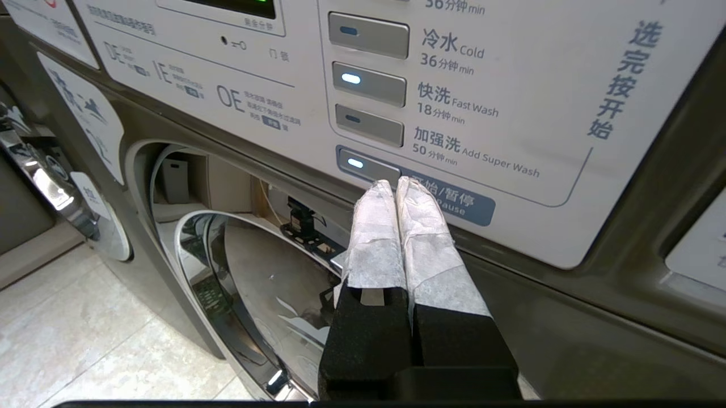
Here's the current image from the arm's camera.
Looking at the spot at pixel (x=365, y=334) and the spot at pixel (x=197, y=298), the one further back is the spot at pixel (x=197, y=298).
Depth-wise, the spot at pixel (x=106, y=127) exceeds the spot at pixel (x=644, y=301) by 207 mm.
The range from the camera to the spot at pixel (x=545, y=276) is 131 mm.
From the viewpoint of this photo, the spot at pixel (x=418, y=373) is 63 mm away.
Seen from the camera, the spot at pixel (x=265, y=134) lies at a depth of 173 mm.
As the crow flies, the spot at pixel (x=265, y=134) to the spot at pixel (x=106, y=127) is 238 mm.
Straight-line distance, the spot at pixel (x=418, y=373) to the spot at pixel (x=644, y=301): 95 mm.
